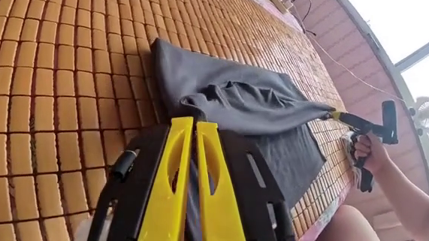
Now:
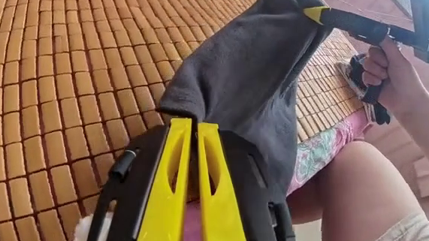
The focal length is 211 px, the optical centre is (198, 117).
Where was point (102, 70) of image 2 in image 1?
hidden
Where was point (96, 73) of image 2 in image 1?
hidden
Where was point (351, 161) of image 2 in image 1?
[343, 222]
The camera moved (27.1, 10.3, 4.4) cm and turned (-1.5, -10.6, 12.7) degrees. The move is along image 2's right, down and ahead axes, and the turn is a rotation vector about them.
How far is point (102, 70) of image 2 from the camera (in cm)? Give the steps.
In image 1: hidden, so can't triangulate
Depth ≈ 26.8 cm
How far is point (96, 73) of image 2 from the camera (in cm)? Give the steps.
In image 1: hidden, so can't triangulate
Depth ≈ 26.2 cm
